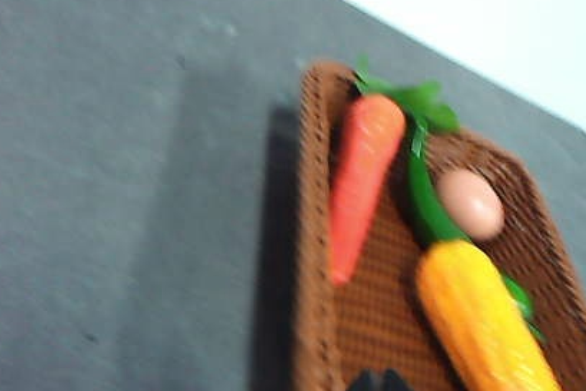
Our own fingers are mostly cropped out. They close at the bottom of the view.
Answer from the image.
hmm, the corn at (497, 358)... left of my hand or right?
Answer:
Right
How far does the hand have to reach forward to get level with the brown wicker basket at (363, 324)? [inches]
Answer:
8.4 in
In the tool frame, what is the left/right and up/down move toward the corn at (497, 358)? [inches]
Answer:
2.4 in right and 4.3 in down
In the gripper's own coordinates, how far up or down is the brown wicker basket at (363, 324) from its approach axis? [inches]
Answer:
4.1 in down
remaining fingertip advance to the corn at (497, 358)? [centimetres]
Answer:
18.9 cm
